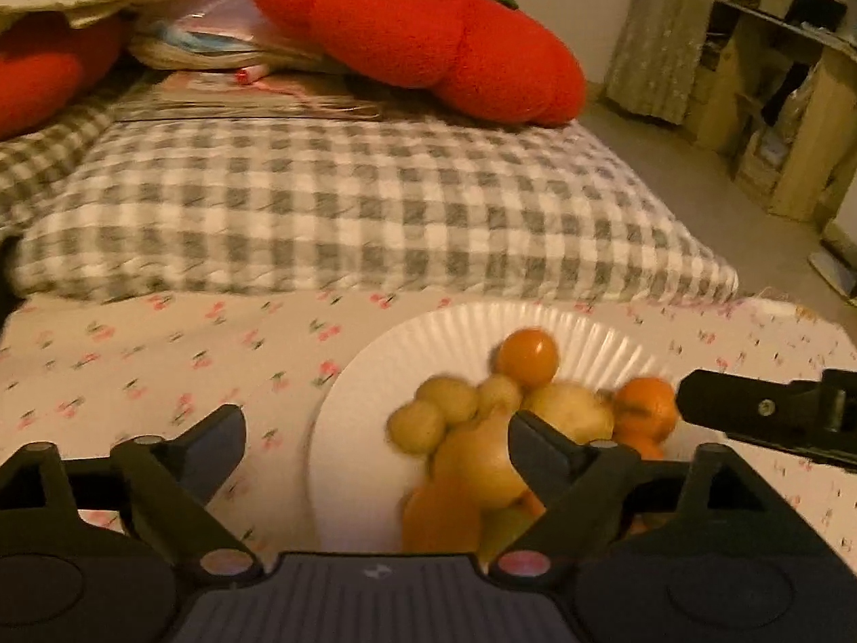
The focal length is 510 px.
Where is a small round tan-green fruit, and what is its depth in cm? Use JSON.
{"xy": [416, 427], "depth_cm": 22.4}
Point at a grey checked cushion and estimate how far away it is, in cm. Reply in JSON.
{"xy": [182, 203], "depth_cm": 31.2}
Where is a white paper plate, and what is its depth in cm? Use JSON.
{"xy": [359, 479], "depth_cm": 20.7}
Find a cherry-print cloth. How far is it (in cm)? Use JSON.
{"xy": [85, 378], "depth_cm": 26.6}
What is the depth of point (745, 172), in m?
1.54
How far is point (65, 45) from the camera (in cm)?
37.7
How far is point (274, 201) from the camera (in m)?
0.33
